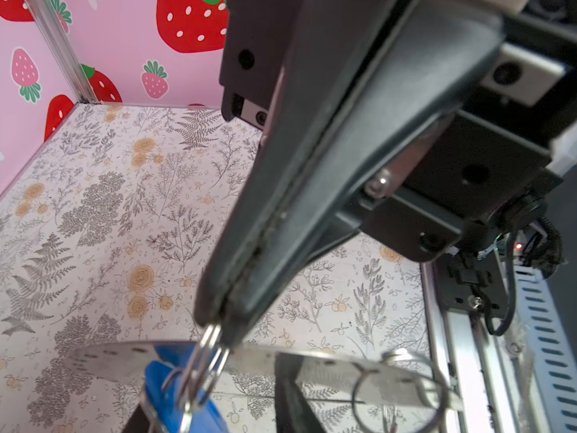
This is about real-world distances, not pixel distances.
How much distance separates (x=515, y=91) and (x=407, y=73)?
46 millimetres

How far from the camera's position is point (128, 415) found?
12.45 inches

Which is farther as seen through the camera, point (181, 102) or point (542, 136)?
point (181, 102)

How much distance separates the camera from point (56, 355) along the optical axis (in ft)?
1.121

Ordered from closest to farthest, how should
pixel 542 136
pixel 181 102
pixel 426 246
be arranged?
pixel 542 136, pixel 426 246, pixel 181 102

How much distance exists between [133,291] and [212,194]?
0.625ft

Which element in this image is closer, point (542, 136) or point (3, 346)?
point (542, 136)

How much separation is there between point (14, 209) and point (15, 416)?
0.335 m

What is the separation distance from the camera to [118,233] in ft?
1.475

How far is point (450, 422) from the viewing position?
34.8 centimetres

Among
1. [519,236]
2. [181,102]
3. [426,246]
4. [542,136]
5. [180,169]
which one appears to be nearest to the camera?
[542,136]

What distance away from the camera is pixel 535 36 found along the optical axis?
3.51 inches

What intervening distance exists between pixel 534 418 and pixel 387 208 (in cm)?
36.1

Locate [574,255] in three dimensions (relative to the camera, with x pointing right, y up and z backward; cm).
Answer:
(34.3, -4.4, -46.5)

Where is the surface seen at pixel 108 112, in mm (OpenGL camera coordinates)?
(-411, 222, -635)

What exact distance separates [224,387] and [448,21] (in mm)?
363

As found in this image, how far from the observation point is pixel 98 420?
310 mm

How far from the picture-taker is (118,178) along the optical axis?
51.6 cm

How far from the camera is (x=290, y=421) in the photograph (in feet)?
0.248

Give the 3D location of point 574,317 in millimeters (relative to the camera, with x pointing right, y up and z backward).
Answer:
(308, -104, -418)

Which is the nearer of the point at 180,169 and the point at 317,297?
the point at 317,297

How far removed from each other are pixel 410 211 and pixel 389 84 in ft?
0.185

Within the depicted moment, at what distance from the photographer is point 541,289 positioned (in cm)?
43.6
